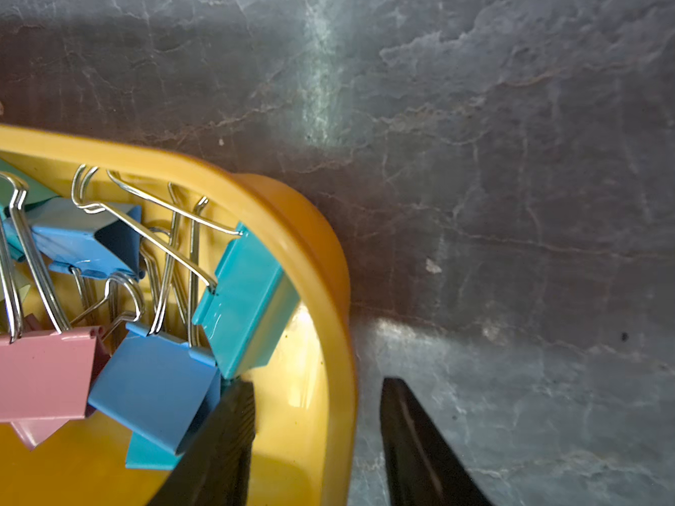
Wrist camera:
[request] Check the distance from my fingertips to the blue clip at [243, 315]. Round it.
[reply] About 4 centimetres from the blue clip at [243, 315].
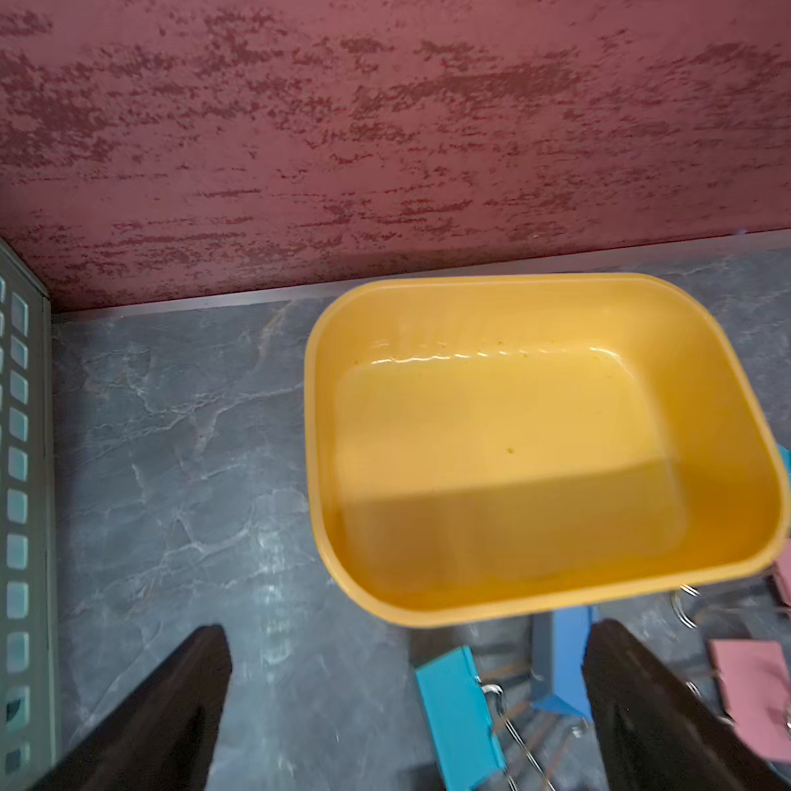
[request] Check the distance from my fingertips to the blue clip at [470, 756]. Round it.
[reply] About 16 centimetres from the blue clip at [470, 756].
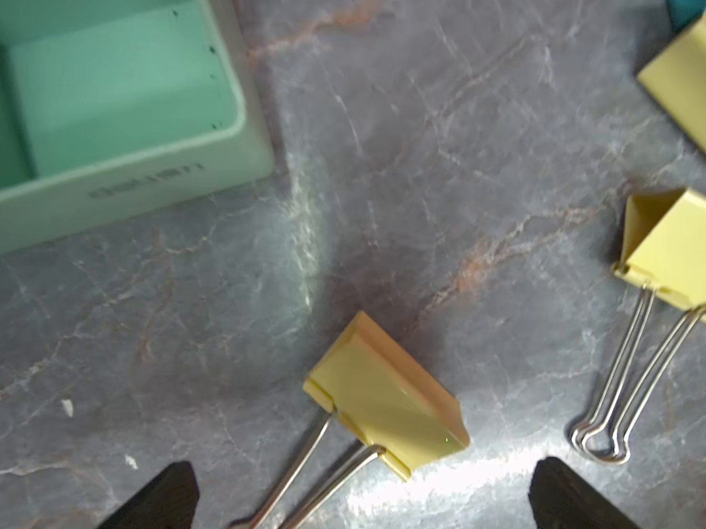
[request] Check the distance from my fingertips to the mint green file organizer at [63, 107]. Round it.
[reply] About 15 centimetres from the mint green file organizer.
